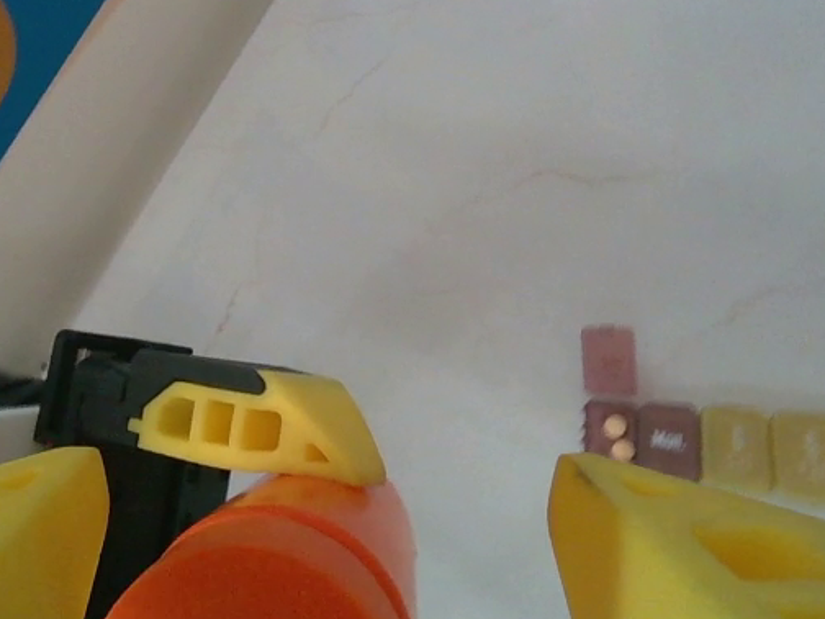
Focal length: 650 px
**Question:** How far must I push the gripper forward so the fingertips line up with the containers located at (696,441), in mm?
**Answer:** 177 millimeters.

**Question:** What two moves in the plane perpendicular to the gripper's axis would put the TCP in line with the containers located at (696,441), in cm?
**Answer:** Right: 18.7 centimeters, down: 15.8 centimeters.

